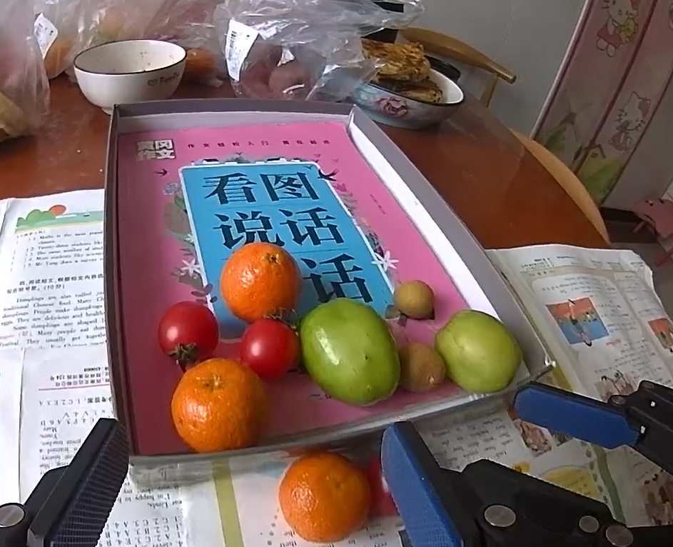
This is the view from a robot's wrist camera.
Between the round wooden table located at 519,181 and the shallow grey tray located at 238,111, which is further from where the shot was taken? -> That would be the round wooden table.
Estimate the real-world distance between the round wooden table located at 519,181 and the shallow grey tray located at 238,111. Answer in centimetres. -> My estimate is 33.5 cm.
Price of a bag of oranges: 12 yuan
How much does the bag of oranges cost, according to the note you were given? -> 12 yuan.
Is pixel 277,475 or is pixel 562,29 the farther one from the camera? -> Pixel 562,29, I'd say.
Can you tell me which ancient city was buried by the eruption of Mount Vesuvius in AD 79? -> Pompeii was buried by that eruption.
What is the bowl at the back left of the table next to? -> It is next to some clear plastic bags.
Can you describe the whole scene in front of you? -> A shallow box lid holding a pink and blue book cover with Chinese writing sits on a wooden table, with oranges, red tomatoes, green fruits and small brown round fruits in it. Printed pages are spread on the table around it, and another orange lies just outside the near edge. Behind it are bowls and clear plastic bags, and dark gripper fingers with blue pads show at the bottom of the view.
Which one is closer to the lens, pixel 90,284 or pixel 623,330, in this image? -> Pretty sure it's pixel 90,284.
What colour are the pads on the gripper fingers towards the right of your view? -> They are blue.
